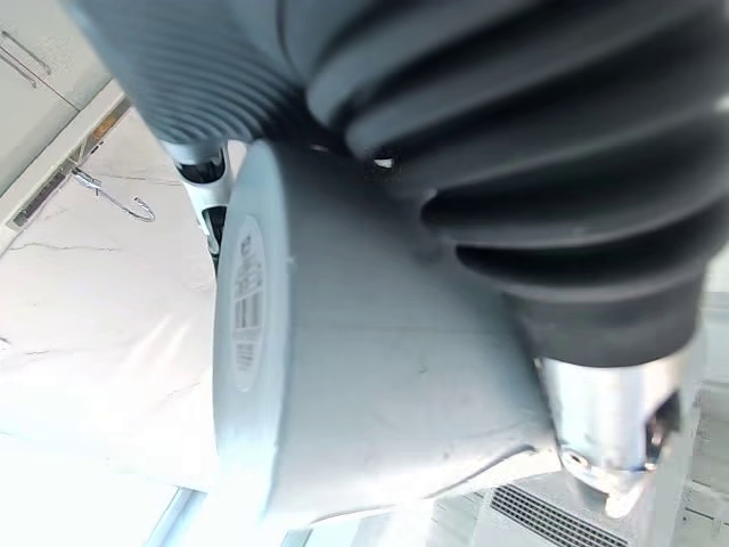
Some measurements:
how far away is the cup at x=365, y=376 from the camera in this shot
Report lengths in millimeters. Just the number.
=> 66
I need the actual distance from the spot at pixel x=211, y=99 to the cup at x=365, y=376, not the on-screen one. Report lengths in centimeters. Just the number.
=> 6.6
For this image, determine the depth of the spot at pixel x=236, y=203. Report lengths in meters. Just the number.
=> 0.098
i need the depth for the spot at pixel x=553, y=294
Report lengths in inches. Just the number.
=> 2.4
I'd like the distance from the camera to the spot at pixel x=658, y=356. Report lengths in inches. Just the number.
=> 2.5
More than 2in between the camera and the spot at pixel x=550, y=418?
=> Yes
